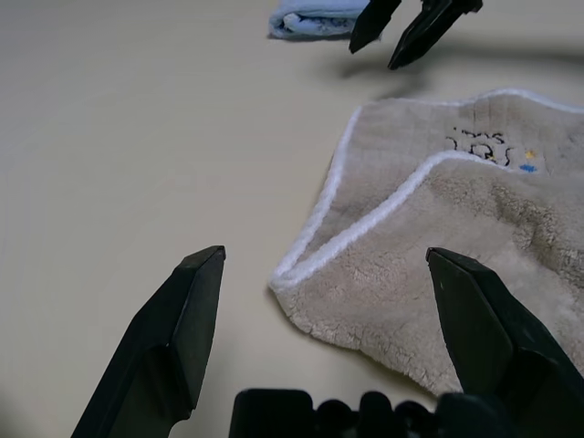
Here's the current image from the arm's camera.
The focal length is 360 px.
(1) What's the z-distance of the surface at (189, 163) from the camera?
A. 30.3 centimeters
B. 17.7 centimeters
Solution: A.
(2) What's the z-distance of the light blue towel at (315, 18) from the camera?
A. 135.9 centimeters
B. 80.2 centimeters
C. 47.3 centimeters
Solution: C.
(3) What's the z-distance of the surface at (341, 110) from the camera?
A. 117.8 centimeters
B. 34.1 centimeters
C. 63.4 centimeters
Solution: B.
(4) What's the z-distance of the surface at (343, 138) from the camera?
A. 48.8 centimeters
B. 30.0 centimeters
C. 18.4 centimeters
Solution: B.
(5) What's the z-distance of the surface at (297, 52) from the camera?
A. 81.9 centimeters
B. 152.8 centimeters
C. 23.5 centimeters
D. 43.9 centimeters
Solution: D.
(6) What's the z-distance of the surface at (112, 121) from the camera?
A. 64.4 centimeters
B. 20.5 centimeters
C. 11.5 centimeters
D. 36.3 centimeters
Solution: D.
